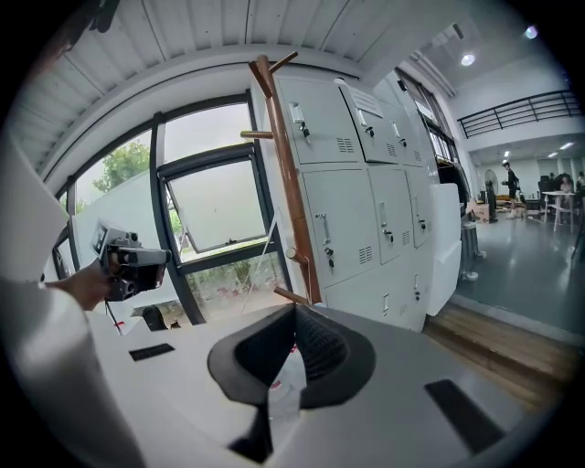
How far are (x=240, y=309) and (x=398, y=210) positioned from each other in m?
1.524

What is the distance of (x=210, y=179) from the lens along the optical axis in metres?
1.066

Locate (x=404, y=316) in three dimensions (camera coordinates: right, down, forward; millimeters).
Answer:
(721, 525, 679)

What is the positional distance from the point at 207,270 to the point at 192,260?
169 mm

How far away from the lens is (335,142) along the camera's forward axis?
465 mm

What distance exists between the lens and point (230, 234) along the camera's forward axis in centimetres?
129.1

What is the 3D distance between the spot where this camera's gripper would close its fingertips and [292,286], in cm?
109.9

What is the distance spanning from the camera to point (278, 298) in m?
1.400

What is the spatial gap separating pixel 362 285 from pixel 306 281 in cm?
38.2

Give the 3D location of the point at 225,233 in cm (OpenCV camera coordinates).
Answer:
(-67.1, -2.5, 127.3)

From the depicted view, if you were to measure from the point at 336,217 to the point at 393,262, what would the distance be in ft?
1.323

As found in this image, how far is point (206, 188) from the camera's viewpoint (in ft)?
3.541

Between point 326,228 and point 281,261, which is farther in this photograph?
point 281,261

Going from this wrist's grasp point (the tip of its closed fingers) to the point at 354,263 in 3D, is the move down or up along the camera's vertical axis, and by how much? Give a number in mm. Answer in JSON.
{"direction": "down", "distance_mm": 57}

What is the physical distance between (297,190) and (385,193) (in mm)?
495

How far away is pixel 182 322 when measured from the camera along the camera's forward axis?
39.23 inches

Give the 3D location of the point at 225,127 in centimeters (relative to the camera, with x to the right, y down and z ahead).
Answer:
(-64.2, -102.1, 102.1)

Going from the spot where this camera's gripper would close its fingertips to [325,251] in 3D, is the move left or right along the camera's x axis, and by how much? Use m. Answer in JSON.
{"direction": "right", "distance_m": 0.121}

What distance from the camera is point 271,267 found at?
53.53 inches

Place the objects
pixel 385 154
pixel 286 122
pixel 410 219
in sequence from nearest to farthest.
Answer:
pixel 286 122 → pixel 385 154 → pixel 410 219

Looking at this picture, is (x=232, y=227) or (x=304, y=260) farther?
(x=232, y=227)

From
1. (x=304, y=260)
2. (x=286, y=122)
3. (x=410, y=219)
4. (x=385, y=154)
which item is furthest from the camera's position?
(x=410, y=219)

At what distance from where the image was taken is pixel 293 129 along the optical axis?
1.392ft

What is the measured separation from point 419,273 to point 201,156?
70.98 inches

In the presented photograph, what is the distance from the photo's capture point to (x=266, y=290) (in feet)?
4.511

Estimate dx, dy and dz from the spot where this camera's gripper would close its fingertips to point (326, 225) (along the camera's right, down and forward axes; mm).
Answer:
(123, -91, 370)

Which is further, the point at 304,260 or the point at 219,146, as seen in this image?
the point at 219,146
